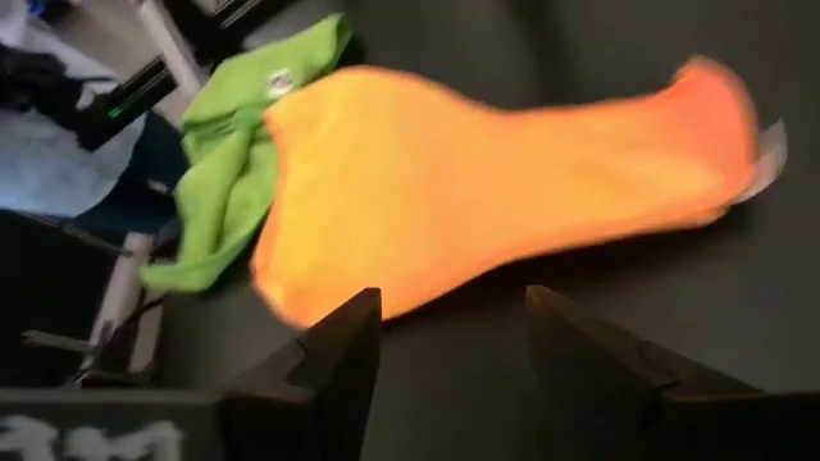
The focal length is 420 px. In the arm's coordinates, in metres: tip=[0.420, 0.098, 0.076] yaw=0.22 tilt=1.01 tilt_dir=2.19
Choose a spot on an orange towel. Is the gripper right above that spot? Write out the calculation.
Orange towel: at (440, 186)
Spot straight below the gripper: (543, 365)
Offset right in the picture: about -0.031 m
Offset up in the picture: about 0.087 m
Picture right, in the arm's axes = (cos(yaw), sin(yaw)) = (cos(0.22), sin(0.22)) = (0.976, 0.218)
Picture up, in the arm's axes = (-sin(yaw), cos(yaw)) = (-0.218, 0.976)
Move = offset right * picture right + offset up * picture up = -0.031 * (0.976, 0.218) + 0.087 * (-0.218, 0.976) = (-0.049, 0.078) m
Target = tip + move = (0.420, 0.098) + (-0.049, 0.078) = (0.371, 0.176) m
Distance to move = sqrt((-0.049)^2 + 0.078^2) = 0.092 m
Lined up (within 0.02 m)? 0.092 >= 0.02, so no
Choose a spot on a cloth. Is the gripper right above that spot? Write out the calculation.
Cloth: at (226, 185)
Spot straight below the gripper: (543, 365)
Offset right in the picture: about -0.212 m
Offset up in the picture: about 0.155 m
Picture right, in the arm's axes = (cos(yaw), sin(yaw)) = (cos(0.22), sin(0.22)) = (0.976, 0.218)
Picture up, in the arm's axes = (-sin(yaw), cos(yaw)) = (-0.218, 0.976)
Move = offset right * picture right + offset up * picture up = -0.212 * (0.976, 0.218) + 0.155 * (-0.218, 0.976) = (-0.241, 0.105) m
Target = tip + move = (0.420, 0.098) + (-0.241, 0.105) = (0.179, 0.203) m
Distance to move = sqrt((-0.241)^2 + 0.105^2) = 0.263 m
Lined up (within 0.02 m)? 0.263 >= 0.02, so no
